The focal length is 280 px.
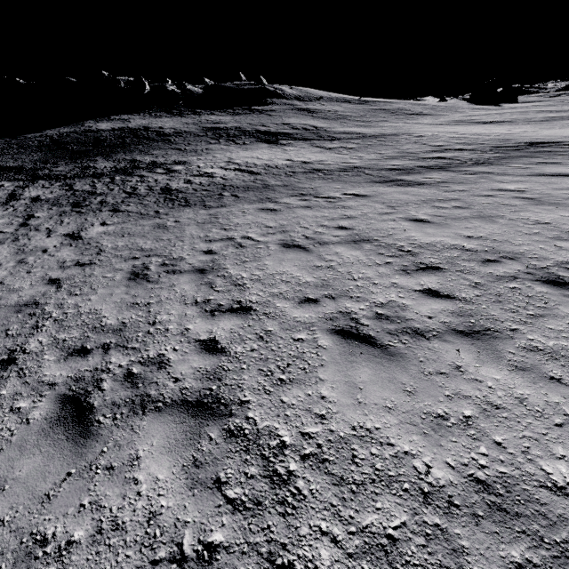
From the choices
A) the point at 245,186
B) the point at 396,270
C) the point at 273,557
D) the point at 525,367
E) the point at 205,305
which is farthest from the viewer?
the point at 245,186

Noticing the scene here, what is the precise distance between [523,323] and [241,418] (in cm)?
444

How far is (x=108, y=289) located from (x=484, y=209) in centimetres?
1116

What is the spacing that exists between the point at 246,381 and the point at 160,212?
36.2 ft

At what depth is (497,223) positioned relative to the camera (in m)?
7.95

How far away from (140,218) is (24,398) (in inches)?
376

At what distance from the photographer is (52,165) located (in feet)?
82.8

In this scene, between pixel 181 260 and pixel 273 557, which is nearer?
pixel 273 557

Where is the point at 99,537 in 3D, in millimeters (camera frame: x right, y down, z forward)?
(-1682, 2296, 2582)

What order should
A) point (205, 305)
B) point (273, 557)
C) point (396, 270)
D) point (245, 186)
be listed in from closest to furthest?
point (273, 557) → point (205, 305) → point (396, 270) → point (245, 186)

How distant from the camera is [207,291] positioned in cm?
626

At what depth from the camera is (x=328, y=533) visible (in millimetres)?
2428

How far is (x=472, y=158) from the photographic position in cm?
1680

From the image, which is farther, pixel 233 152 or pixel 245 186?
pixel 233 152

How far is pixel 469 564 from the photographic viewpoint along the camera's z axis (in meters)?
2.18

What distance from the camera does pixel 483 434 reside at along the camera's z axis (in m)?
3.01

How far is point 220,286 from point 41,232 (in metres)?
10.5

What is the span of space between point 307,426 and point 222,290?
367 centimetres

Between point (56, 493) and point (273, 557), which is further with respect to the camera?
point (56, 493)

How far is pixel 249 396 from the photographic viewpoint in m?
3.74

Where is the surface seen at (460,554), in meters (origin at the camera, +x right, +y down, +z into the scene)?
(1.38, 2.12, 2.24)

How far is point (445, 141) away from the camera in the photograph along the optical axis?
23.2 m

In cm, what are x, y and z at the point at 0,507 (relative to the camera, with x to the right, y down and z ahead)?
(-289, 227, 289)
